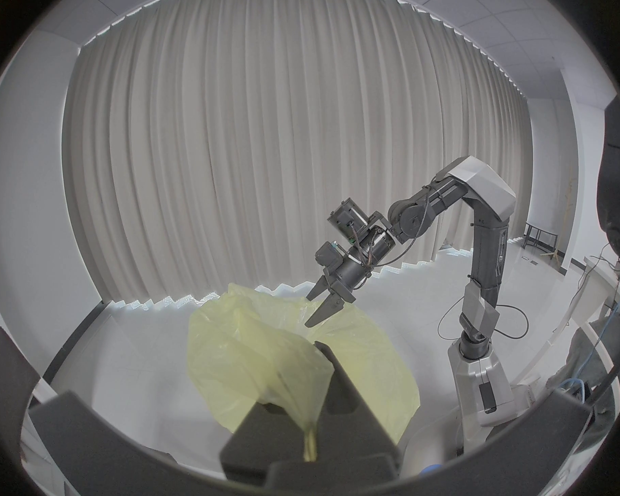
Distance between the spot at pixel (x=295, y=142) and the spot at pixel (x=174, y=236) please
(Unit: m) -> 1.063m
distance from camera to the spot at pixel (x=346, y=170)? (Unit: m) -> 1.145m
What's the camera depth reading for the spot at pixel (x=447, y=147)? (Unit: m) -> 1.113m
